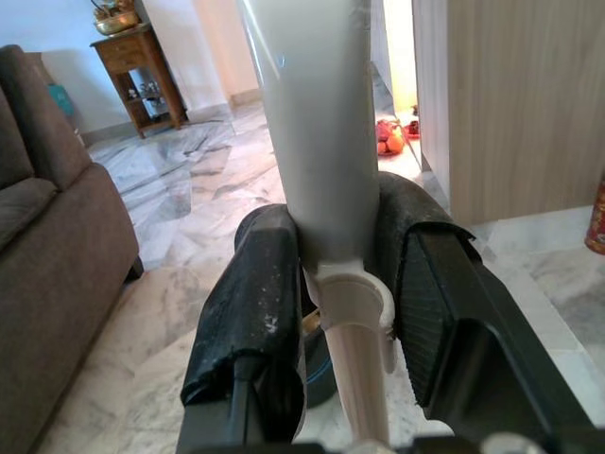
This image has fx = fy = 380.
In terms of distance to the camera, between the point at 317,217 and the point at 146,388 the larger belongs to the point at 146,388.
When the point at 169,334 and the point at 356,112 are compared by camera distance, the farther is the point at 169,334.
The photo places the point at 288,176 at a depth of 7.8 centimeters.
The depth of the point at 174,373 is 107.5 centimeters.
